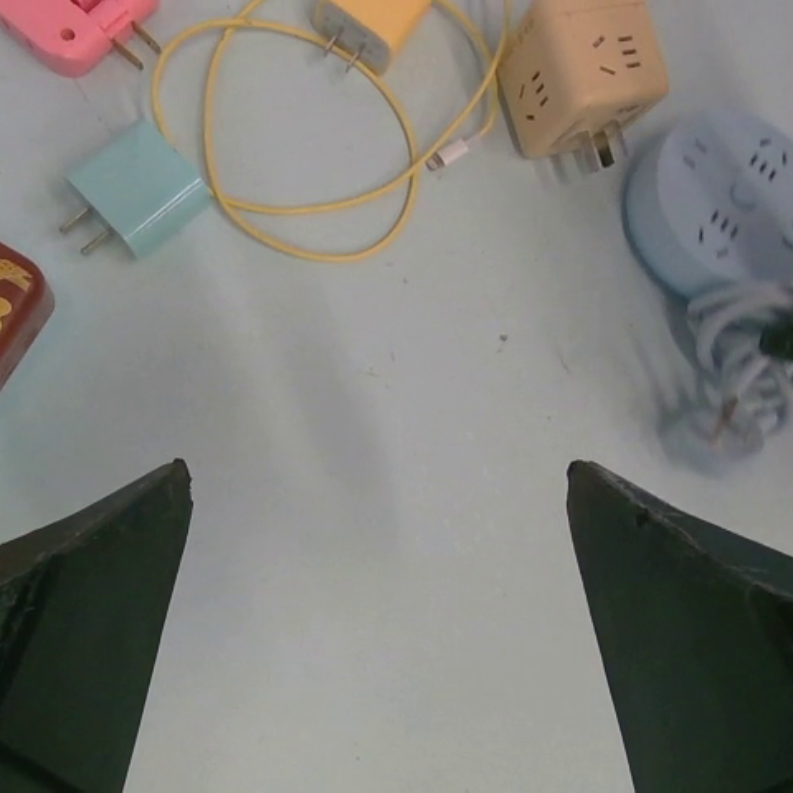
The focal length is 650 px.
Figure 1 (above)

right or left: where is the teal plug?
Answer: Left
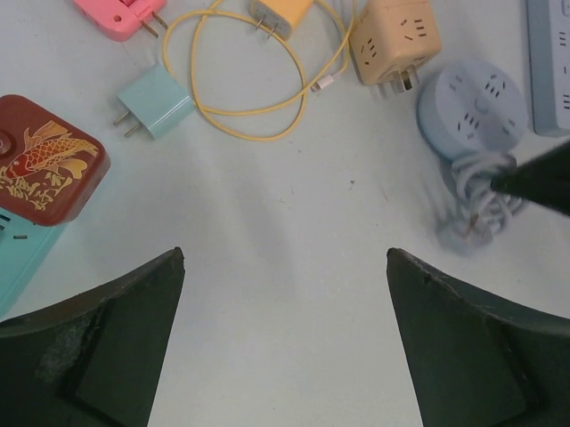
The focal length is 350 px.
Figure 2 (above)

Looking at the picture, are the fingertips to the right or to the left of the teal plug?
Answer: Right
